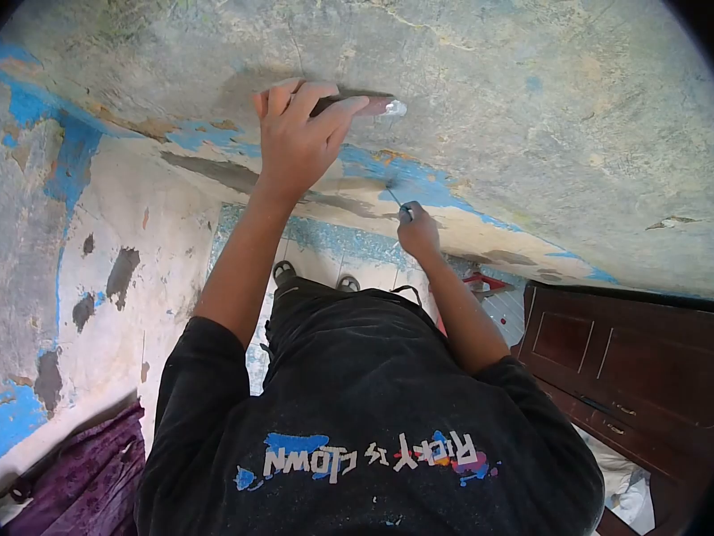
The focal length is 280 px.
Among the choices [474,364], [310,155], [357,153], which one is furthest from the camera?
[357,153]

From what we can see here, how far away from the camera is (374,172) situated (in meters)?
0.538

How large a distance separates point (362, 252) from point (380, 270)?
0.449 feet

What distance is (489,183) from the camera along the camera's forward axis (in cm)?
43.2

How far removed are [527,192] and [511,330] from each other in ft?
2.967

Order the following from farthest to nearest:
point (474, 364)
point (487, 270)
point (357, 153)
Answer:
point (487, 270), point (357, 153), point (474, 364)

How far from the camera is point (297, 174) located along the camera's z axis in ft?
0.878

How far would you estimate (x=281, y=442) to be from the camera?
0.593 ft

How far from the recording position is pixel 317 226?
4.758ft

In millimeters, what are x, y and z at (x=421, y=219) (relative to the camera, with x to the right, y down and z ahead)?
(121, -91, 503)

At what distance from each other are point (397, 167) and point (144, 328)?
1055 mm

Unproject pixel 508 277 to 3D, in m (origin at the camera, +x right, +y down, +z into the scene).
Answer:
(0.991, 0.051, 1.606)

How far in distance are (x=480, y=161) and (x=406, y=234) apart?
19.3 cm

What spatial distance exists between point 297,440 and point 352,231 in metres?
1.340

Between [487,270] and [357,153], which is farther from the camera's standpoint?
[487,270]

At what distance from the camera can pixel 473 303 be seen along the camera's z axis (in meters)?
0.416

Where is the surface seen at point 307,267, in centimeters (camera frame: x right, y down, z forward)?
(-26.5, -0.1, 144.6)

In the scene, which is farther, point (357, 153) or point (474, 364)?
point (357, 153)

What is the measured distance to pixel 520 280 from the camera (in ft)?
5.302

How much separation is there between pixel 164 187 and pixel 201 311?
824mm

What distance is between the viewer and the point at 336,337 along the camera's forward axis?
1.086 ft

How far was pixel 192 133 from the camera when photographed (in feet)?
1.471
